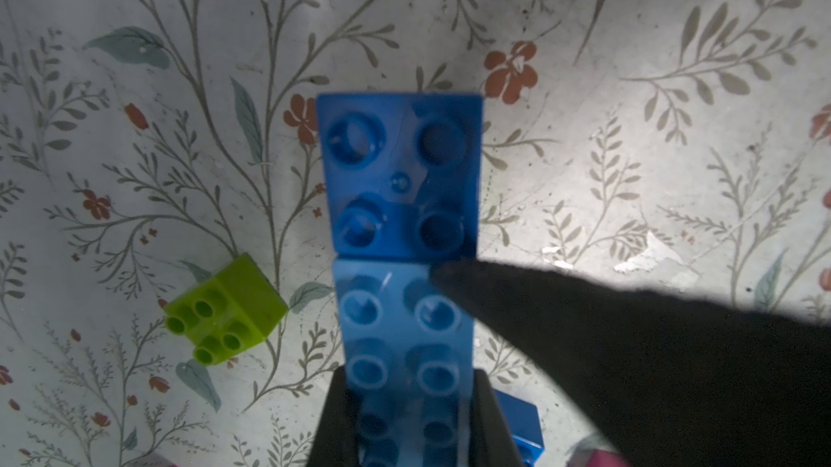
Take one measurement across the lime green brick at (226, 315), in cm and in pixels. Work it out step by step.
True span: about 3.1 cm
Edge pixels: (203, 281), (248, 348)
Apparent span = sqrt((248 - 203)^2 + (348 - 281)^2) = 81 px
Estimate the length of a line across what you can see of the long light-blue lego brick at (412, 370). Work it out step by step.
True span: about 2.9 cm
Edge pixels: (347, 379), (471, 363)
Apparent span = sqrt((471 - 347)^2 + (379 - 363)^2) = 125 px
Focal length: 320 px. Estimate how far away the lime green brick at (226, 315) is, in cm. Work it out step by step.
Depth = focal length * true span / apparent span = 320 * 3.1 / 81 = 12.2 cm
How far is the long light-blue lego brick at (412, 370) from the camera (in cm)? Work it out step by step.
Depth = focal length * true span / apparent span = 320 * 2.9 / 125 = 7.4 cm
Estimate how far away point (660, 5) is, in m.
0.098
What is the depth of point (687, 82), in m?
0.104
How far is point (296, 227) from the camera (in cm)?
13.5
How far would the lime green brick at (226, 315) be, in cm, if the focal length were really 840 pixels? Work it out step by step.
Depth = focal length * true span / apparent span = 840 * 3.1 / 81 = 32.1 cm
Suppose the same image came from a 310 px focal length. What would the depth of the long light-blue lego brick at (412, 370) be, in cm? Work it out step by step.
Depth = focal length * true span / apparent span = 310 * 2.9 / 125 = 7.2 cm
